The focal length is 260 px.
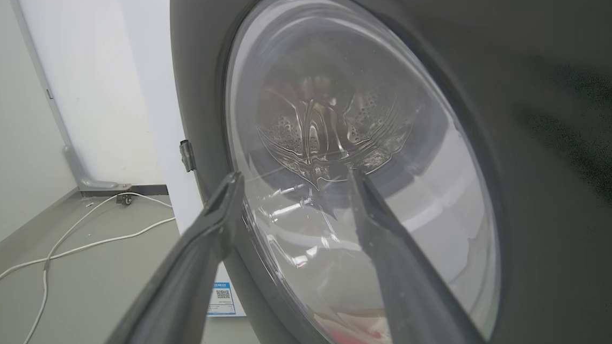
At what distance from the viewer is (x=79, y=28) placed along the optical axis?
822 millimetres

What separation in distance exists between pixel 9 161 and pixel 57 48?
41.3 centimetres

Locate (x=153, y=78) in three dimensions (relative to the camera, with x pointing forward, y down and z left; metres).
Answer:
(0.364, -0.133, 0.217)

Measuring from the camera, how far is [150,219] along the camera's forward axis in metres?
1.01

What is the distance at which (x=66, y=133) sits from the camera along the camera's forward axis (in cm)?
100.0

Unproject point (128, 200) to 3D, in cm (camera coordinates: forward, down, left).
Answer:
(110.4, 12.2, 75.6)

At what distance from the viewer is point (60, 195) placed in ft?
3.30

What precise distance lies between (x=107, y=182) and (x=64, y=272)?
436mm

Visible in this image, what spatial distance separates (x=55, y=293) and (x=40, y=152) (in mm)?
529

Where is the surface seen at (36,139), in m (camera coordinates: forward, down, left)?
(0.892, -0.115, 0.969)

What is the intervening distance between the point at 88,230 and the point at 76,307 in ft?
1.21

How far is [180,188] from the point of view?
17.65 inches

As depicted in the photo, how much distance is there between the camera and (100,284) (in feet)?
2.45

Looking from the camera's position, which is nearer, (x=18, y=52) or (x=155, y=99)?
(x=155, y=99)

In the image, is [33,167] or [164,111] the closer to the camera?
[164,111]

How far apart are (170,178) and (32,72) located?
91.7 cm

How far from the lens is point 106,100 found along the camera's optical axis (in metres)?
0.95

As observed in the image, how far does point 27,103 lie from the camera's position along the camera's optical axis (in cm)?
84.7

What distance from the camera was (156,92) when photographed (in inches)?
14.66

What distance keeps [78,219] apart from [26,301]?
383 mm

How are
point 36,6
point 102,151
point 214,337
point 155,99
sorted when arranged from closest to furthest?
point 155,99 → point 214,337 → point 36,6 → point 102,151

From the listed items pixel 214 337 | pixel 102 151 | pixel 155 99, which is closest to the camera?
pixel 155 99
